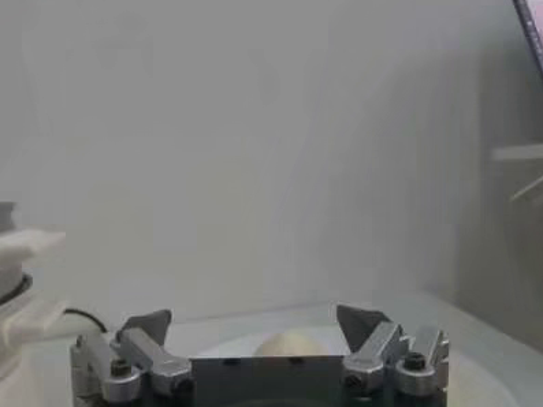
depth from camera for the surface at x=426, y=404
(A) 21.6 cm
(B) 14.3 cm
(B)
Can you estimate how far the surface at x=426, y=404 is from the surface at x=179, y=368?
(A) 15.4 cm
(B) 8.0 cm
(B)
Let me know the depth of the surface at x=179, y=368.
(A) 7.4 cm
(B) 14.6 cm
(B)
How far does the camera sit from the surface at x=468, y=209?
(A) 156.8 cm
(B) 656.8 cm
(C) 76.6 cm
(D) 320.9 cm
(C)
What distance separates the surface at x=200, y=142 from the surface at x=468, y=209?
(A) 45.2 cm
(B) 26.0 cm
(A)
